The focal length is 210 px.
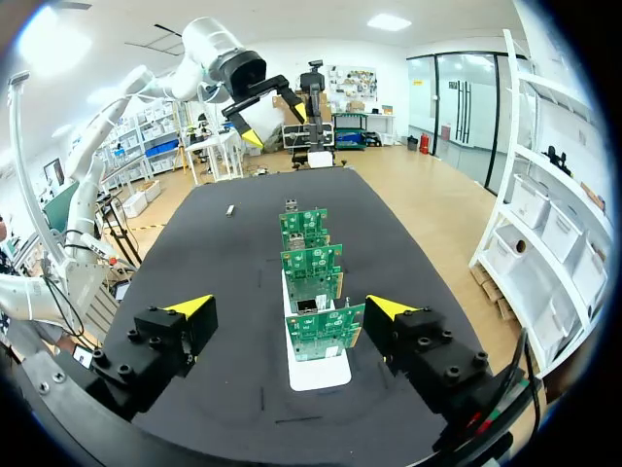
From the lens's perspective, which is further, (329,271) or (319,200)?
(319,200)

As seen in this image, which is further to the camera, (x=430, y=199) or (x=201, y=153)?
(x=201, y=153)

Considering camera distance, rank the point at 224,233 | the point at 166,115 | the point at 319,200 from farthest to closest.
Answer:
the point at 166,115, the point at 319,200, the point at 224,233

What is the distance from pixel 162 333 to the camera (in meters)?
0.057

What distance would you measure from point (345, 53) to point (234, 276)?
4.817 meters

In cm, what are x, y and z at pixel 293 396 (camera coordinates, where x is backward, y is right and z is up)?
(-19.4, -0.7, -21.3)

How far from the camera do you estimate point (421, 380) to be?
0.141 feet

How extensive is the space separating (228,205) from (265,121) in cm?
373.6

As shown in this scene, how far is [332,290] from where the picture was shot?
0.256 m

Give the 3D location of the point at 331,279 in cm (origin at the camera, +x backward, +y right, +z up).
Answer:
(-24.4, 4.1, -6.4)

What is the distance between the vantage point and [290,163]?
10.534 feet

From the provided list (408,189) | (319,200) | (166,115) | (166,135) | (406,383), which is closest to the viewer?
(406,383)

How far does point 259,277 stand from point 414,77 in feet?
17.521

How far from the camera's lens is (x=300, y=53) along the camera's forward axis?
122.07 inches

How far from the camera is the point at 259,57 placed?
0.244 metres

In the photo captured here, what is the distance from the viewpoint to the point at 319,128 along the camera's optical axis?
2.456 m

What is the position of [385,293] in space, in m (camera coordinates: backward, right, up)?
(-0.317, 0.149, -0.113)

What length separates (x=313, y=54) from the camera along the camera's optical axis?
123.22 inches

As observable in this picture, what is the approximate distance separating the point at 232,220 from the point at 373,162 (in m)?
3.051

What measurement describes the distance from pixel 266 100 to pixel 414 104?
3400mm

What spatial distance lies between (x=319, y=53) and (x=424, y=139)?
2873mm

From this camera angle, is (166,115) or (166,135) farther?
(166,135)

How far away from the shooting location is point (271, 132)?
3.850 m
